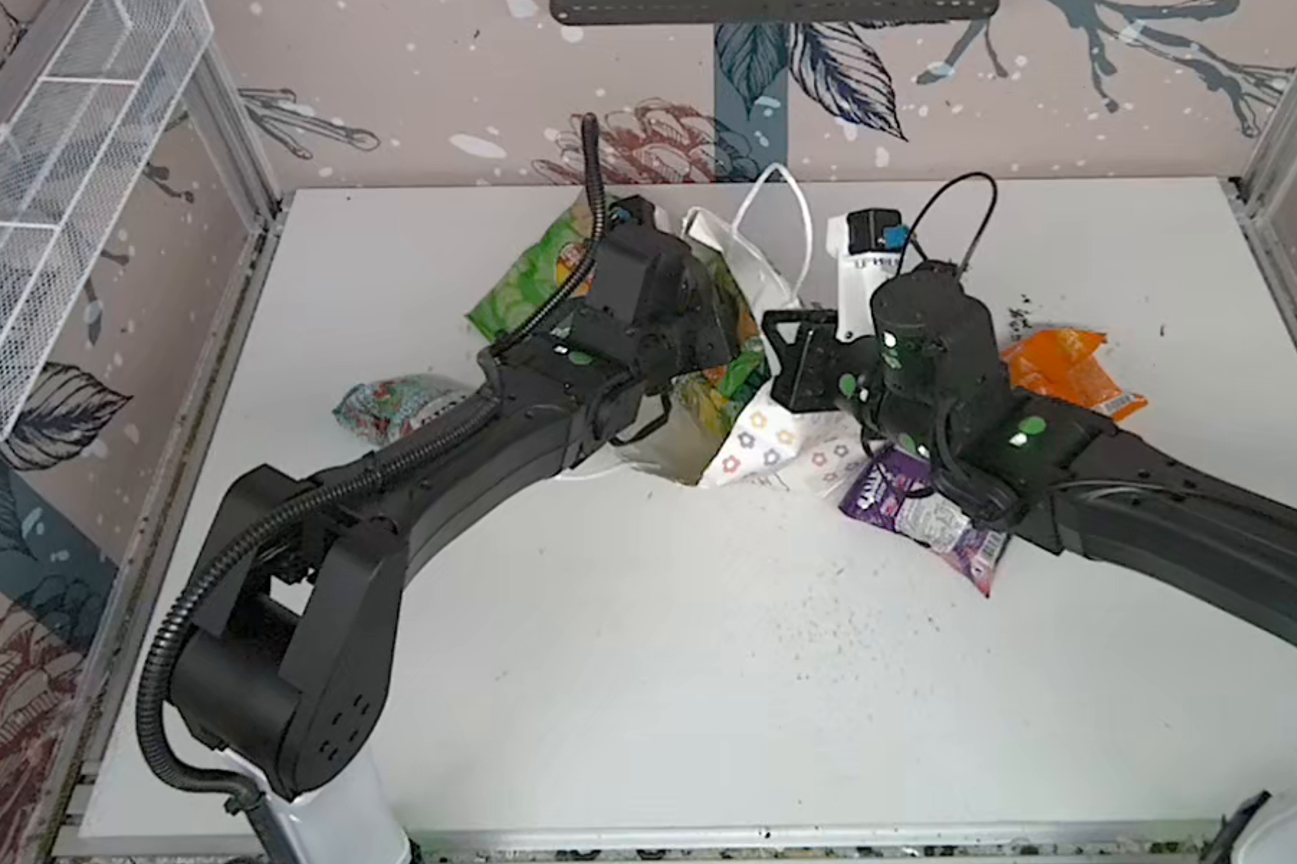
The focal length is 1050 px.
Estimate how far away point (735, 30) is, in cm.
111.4
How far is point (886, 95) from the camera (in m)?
1.182
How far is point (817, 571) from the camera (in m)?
0.936
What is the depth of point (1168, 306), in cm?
112.2
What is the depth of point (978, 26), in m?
1.115
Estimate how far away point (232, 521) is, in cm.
48.7
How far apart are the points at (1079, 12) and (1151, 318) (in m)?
0.333
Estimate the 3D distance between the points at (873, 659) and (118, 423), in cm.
73.1
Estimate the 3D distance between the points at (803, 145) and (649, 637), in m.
0.595
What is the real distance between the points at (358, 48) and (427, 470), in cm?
72.5
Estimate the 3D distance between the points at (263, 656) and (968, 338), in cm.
39.7
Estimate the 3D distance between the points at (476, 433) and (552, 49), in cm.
64.9
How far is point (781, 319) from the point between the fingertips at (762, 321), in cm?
3.0
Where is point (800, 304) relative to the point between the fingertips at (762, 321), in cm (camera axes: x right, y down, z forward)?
2.7, -1.4, -2.3
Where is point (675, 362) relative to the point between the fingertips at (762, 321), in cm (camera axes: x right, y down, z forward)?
-6.7, 3.0, -3.1
